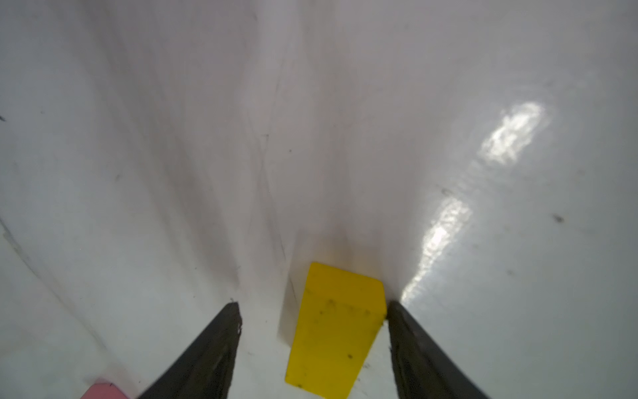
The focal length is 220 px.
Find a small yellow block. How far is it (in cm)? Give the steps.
Position in the image: (342, 313)
Endpoints: (297, 324), (372, 344)
Apparent size = √((372 − 297)² + (344 − 324)²) = 78 px
True size ≈ 2.9 cm
Distance from the camera = focal length × true size ÷ apparent size = 220 × 2.9 ÷ 78 = 8.2 cm
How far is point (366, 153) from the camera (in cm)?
7.2
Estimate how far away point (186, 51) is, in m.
0.07
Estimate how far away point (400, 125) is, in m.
0.07
